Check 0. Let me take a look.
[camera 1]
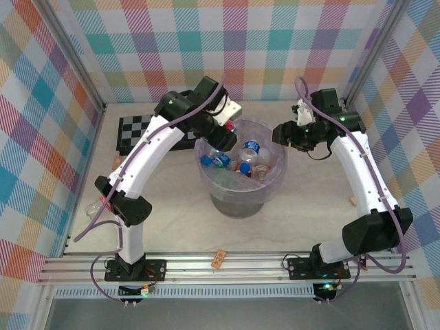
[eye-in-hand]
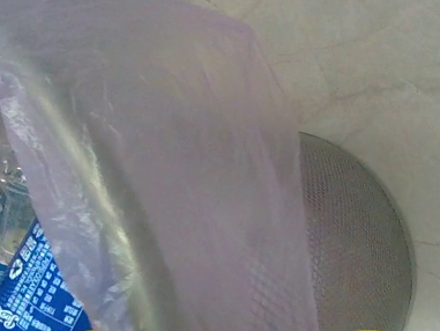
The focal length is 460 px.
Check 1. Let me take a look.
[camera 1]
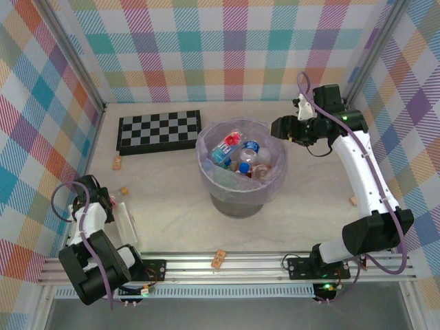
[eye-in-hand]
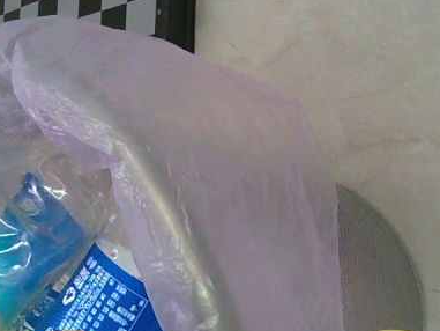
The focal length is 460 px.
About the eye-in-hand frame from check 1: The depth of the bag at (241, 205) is 11.6 cm.
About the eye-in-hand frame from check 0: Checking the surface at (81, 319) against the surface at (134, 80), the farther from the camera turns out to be the surface at (81, 319).
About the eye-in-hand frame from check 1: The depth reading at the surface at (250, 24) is 43.6 cm.
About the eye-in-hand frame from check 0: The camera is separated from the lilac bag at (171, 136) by 9.8 cm.
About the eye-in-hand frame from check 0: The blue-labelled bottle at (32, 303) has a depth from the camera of 14.2 cm.
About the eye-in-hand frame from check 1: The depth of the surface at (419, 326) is 31.4 cm.
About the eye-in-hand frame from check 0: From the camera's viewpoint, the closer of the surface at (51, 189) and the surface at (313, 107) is the surface at (51, 189).
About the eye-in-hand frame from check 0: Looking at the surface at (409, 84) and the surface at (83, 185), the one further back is the surface at (409, 84).
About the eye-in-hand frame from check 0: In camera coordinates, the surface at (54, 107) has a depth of 8.2 cm.
